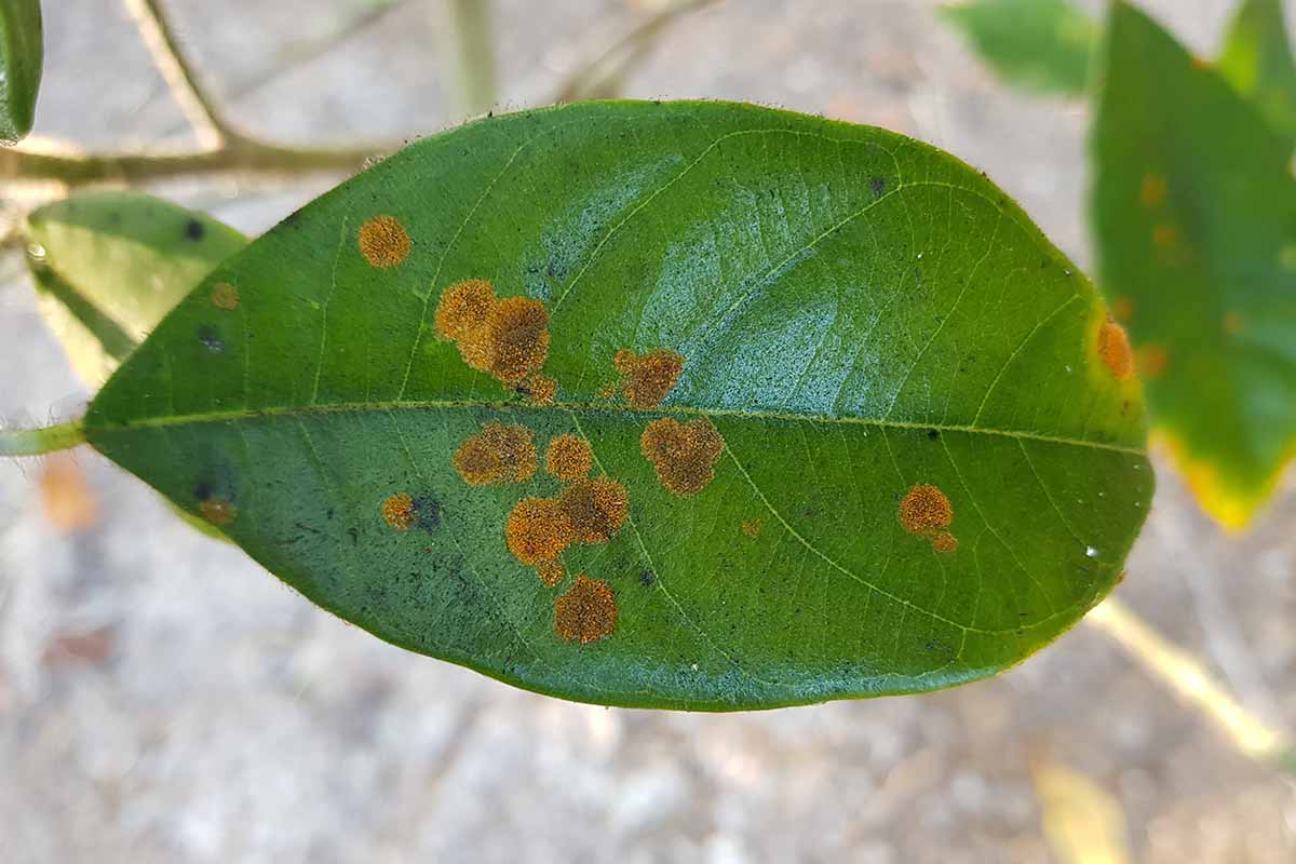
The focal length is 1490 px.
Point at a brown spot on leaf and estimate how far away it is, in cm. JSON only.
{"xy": [495, 329], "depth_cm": 12.3}
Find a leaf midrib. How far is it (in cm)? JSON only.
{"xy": [583, 407], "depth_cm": 12.6}
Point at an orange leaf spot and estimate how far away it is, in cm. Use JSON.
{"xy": [682, 453], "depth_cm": 12.5}
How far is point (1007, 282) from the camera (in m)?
0.124
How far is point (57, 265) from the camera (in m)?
0.154
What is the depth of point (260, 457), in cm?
12.5
